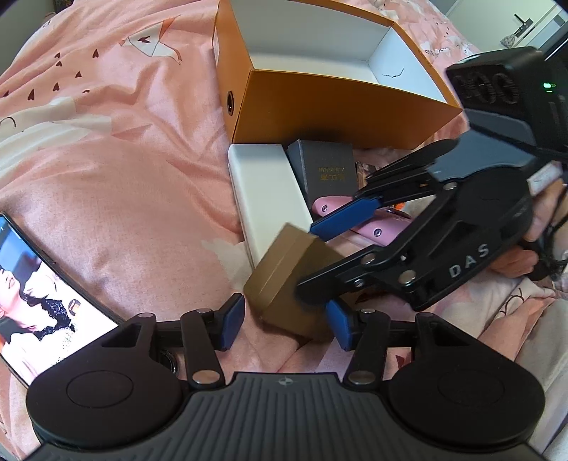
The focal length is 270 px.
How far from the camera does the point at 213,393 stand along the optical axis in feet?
0.172

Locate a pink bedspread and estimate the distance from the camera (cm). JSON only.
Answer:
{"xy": [124, 170], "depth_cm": 16.9}

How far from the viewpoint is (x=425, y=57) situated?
0.966 feet

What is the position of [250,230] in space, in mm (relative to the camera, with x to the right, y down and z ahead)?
(-29, -6, 222)

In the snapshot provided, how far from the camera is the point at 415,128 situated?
0.308 metres

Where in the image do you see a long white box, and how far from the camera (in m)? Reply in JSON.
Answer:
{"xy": [266, 198], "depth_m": 0.242}

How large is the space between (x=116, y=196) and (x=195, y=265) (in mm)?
72

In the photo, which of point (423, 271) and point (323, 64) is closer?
point (423, 271)

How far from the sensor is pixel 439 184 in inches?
5.55

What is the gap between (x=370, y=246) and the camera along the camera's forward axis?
13.2 cm

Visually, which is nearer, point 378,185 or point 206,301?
point 206,301

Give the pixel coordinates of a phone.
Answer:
(42, 283)

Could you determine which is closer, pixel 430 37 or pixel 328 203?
pixel 328 203

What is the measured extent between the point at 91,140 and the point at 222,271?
0.520 feet

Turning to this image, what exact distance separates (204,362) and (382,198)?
162 millimetres

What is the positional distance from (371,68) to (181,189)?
0.421m

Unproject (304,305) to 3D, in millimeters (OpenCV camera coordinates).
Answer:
(12, 42, 160)

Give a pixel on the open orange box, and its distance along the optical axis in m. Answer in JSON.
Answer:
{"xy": [319, 103], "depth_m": 0.231}

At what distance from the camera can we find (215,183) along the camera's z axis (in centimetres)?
26.3

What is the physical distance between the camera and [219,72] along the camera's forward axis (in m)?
0.281

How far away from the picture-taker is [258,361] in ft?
0.461
